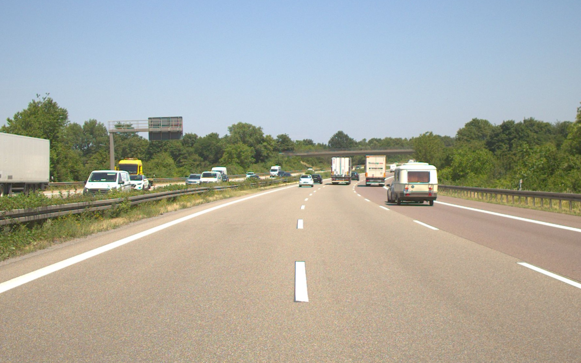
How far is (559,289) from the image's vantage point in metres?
15.1

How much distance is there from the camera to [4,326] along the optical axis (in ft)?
36.4

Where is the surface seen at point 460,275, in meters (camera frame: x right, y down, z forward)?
(2.60, 1.42, 17.07)

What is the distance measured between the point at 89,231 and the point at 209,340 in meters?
17.9

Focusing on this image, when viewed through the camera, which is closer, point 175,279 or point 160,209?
point 175,279

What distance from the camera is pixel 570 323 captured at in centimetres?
1163

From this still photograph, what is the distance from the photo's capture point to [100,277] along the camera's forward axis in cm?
1633

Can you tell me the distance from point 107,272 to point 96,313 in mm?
5110

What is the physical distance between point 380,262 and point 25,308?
26.9 ft

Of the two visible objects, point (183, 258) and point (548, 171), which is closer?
point (183, 258)

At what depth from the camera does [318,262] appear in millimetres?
19132

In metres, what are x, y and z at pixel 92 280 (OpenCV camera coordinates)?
(-2.78, 1.39, 15.75)

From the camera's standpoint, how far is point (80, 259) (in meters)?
19.5

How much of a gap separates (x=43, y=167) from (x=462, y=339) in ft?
214

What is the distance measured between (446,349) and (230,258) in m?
10.3

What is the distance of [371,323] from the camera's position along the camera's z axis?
11528 mm

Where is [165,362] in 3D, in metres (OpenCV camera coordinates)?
(-1.01, 1.45, 9.04)

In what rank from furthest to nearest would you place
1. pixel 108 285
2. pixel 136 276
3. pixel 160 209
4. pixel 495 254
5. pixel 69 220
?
pixel 160 209
pixel 69 220
pixel 495 254
pixel 136 276
pixel 108 285

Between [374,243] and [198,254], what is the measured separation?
541 centimetres

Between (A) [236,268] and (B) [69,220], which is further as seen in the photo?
(B) [69,220]

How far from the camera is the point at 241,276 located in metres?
16.5

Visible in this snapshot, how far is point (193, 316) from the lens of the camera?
11.9 metres

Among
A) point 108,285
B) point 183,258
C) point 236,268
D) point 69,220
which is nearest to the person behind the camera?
point 108,285
